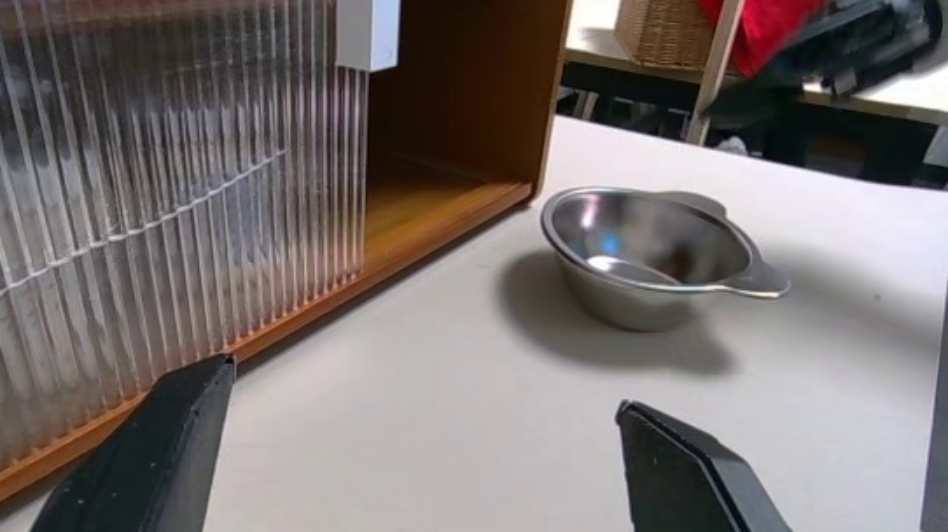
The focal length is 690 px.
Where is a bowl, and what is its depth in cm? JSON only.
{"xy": [646, 258], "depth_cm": 42.9}
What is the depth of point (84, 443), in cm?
26.4
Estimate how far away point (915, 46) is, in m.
0.341
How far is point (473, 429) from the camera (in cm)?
30.4
